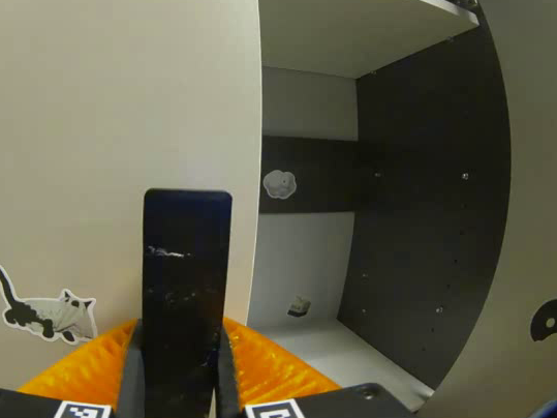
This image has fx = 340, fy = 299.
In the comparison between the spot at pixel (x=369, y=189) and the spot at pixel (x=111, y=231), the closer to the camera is the spot at pixel (x=111, y=231).
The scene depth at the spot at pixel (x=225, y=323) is 14.1 cm.
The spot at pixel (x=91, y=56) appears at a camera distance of 11.6 cm.
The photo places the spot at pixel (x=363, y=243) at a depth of 50.2 cm.
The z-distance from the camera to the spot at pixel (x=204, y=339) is 11.9 cm.
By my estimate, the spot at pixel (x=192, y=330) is 11.7 cm from the camera.
